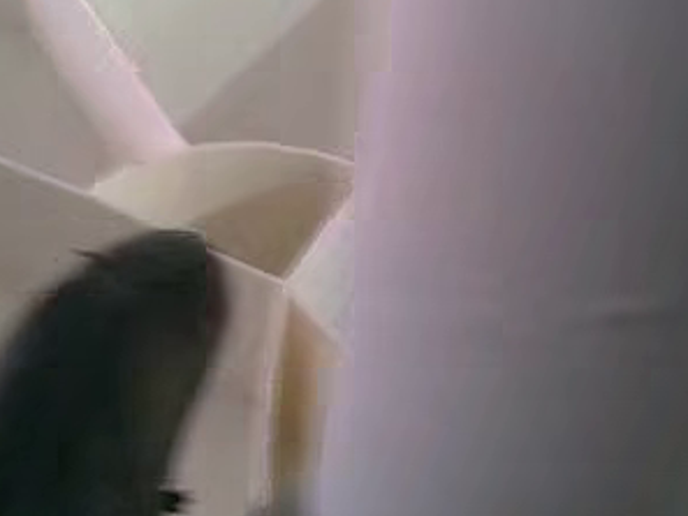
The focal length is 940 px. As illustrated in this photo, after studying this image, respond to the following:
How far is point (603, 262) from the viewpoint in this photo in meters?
0.049

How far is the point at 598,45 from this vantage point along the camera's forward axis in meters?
0.043

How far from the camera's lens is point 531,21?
0.149 ft

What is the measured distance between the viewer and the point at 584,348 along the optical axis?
51 mm

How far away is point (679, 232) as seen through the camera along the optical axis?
4.8 cm

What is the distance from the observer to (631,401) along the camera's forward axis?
0.174 feet

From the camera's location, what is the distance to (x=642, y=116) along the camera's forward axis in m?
0.044

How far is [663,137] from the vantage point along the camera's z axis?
1.76 inches
